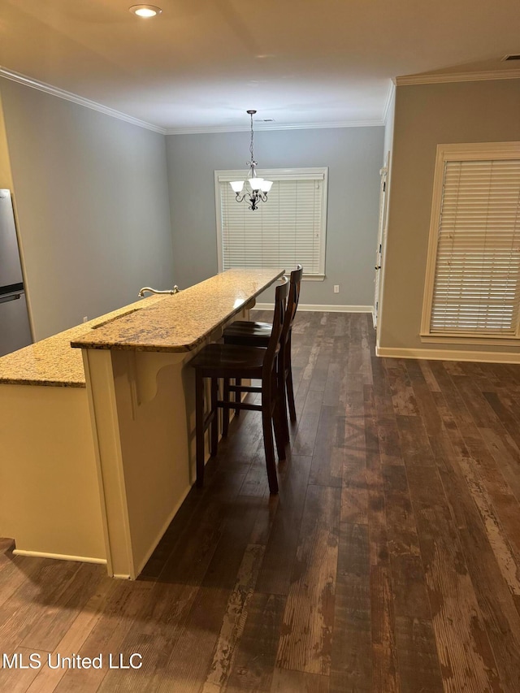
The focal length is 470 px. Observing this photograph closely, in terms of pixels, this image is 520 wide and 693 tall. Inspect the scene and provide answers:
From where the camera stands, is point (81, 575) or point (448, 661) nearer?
point (448, 661)

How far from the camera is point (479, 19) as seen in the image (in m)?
2.78

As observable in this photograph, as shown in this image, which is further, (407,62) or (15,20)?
(407,62)

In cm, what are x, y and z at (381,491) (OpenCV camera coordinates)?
(65, 78, 251)

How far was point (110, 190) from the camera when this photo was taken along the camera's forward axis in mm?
5430

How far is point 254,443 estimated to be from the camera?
10.00ft

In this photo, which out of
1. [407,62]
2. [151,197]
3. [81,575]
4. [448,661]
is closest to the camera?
[448,661]

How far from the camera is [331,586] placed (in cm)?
188

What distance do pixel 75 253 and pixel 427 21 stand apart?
12.0 feet

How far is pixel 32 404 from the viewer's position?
182 centimetres

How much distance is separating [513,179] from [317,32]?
229cm

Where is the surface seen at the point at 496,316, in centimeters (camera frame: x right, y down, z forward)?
(230, -29, 453)

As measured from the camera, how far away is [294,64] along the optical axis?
12.1ft

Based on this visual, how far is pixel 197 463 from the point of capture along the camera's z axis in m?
2.56

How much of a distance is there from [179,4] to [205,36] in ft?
1.75

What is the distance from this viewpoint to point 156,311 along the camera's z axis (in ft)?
6.59

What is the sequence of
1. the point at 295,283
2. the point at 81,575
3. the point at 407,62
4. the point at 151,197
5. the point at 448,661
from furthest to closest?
the point at 151,197 → the point at 407,62 → the point at 295,283 → the point at 81,575 → the point at 448,661

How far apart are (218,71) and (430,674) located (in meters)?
4.18

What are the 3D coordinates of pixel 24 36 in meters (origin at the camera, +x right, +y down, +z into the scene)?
(-1.55, -2.04, 3.07)

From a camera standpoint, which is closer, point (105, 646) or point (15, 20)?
point (105, 646)

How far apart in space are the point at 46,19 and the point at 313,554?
335 cm

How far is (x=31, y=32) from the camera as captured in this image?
3.01m

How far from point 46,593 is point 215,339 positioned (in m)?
1.57
